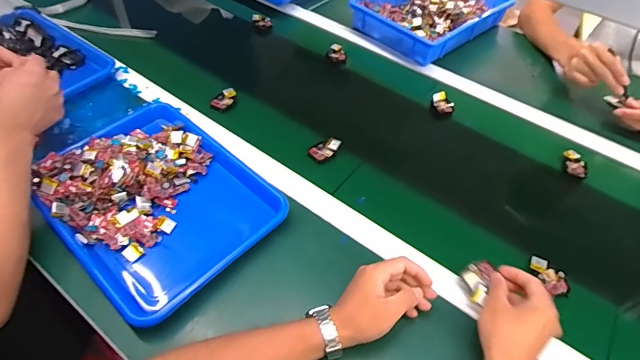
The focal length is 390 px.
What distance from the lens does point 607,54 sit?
2.359 feet

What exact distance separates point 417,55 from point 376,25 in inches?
5.06

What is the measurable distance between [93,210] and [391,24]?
684mm

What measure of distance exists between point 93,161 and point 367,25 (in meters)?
0.63

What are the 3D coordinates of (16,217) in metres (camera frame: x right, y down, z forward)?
(-0.375, 0.046, 0.486)

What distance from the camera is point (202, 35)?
1.37 meters

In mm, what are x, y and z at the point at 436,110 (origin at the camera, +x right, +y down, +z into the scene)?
(223, -135, 756)

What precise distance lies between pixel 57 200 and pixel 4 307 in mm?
145

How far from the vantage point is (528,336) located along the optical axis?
0.41m

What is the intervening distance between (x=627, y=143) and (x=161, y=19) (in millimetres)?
1371

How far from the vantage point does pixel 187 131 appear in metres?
0.64

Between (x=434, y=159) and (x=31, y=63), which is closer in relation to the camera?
(x=31, y=63)

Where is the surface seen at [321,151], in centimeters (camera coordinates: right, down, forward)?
(0.2, -4.8, 65.8)

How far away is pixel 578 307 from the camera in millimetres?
514

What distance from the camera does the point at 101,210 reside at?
0.55 m

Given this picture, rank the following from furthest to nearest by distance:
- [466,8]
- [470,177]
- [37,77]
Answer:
[466,8] > [470,177] > [37,77]

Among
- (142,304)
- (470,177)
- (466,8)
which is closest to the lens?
(142,304)

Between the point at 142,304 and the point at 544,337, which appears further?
the point at 142,304

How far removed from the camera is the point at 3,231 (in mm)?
464

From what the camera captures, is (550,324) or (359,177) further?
(359,177)

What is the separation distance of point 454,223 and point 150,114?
0.53 m

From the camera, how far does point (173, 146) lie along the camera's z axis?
623mm

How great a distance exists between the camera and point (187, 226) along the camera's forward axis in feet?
1.82
